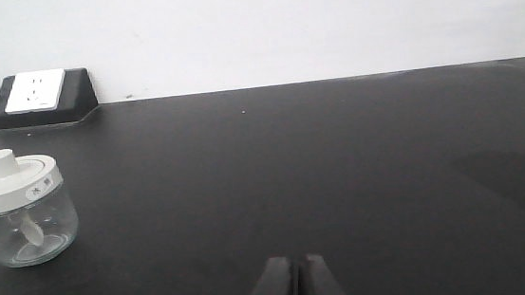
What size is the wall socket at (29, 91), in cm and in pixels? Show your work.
Real size ~ 8.9 cm
Edges: (10, 94), (61, 88)
Size in the image = sqrt((61 - 10)**2 + (94 - 88)**2) = 51 px
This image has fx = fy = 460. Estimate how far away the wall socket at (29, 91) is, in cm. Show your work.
Distance = focal length * real size / size in the image = 460 * 8.9 / 51 = 80.3 cm
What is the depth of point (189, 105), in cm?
79.2
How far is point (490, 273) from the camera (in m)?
0.349
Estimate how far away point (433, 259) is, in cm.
37.0
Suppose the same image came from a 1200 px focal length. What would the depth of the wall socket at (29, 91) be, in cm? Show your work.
Distance = focal length * real size / size in the image = 1200 * 8.9 / 51 = 209.4 cm
